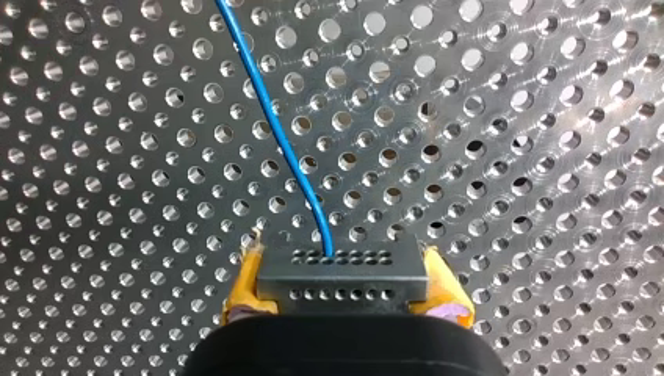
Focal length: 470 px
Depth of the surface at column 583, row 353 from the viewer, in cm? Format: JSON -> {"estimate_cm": 25.3}
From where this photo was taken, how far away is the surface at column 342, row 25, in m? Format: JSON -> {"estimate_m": 0.206}
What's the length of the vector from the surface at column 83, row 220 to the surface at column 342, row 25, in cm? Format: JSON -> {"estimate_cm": 17.9}
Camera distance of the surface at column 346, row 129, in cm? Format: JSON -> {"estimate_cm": 22.4}
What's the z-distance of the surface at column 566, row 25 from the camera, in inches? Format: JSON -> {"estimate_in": 7.6}
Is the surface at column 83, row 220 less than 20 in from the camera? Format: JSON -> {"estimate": true}
